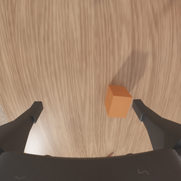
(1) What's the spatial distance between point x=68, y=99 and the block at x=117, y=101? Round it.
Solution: They're about 8cm apart.
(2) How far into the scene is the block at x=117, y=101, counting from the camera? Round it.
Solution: Close to 16cm.
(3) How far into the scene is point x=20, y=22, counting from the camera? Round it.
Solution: About 14cm.
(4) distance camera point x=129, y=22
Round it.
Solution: It's about 15cm away.
